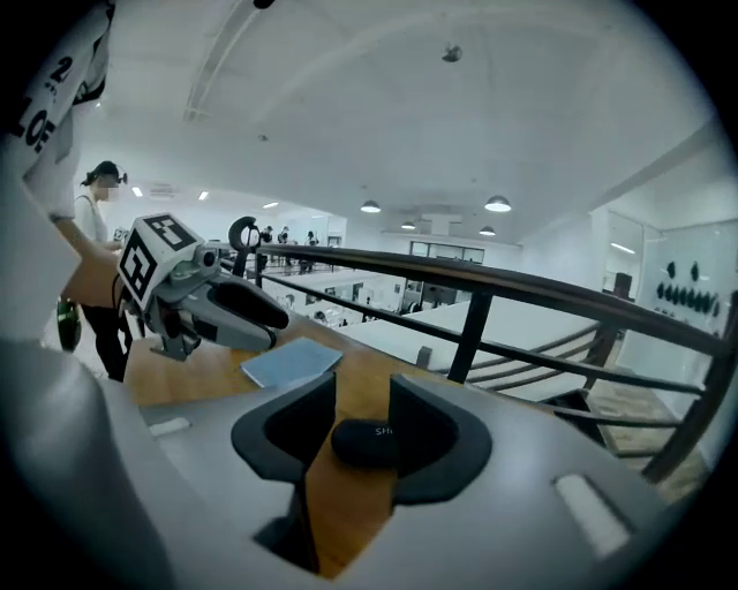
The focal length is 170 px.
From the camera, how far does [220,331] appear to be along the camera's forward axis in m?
0.135

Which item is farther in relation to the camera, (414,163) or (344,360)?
(414,163)

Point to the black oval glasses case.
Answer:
(367, 441)

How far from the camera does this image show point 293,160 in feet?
10.369

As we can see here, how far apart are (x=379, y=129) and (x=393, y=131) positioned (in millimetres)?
253

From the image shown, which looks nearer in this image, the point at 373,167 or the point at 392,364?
the point at 392,364

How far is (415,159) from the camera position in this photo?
125.48 inches

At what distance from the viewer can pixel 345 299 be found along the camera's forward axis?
76.3 centimetres

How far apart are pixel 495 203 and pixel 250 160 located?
503.3cm

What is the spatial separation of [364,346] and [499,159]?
424.7 cm

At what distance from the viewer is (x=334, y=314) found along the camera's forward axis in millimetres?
4609

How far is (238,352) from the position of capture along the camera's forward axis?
1.278ft

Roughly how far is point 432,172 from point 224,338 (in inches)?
185.28

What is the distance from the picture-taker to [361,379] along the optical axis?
37.3 centimetres

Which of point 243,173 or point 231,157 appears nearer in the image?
point 231,157

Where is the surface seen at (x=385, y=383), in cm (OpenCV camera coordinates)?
(4.3, 21.2, 36.8)

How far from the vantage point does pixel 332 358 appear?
0.426 meters

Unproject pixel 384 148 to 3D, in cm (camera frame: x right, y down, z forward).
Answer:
(36.2, -289.2, 296.0)
